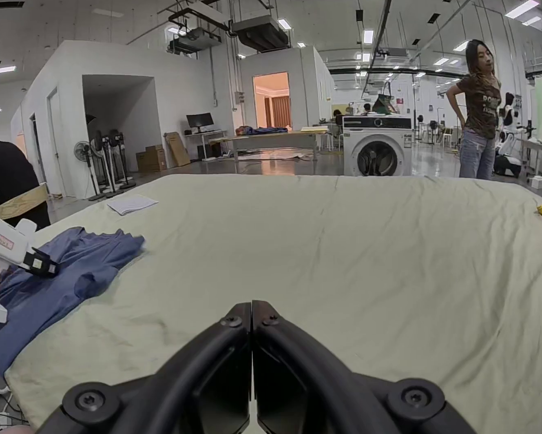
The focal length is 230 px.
<question>What margin of depth does point (243,190) have over point (404,371)? Round it. Don't use digits.</question>
<answer>sixty-seven centimetres</answer>
<question>Tell me which of point (150,78) and point (164,262) sits nearer to the lens.</question>
<answer>point (164,262)</answer>
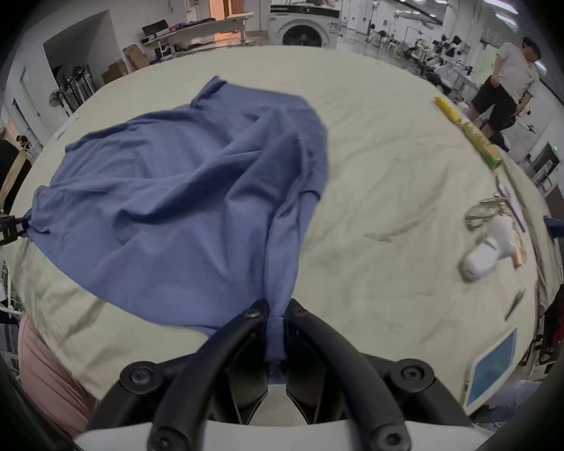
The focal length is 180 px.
<question>What margin of depth does point (276,212) have over point (377,318)? Round it. Don't use digits.</question>
<answer>seven centimetres</answer>
<question>Tell me which of point (359,68) and point (205,330) sits nearer to the lens.</question>
<answer>point (205,330)</answer>
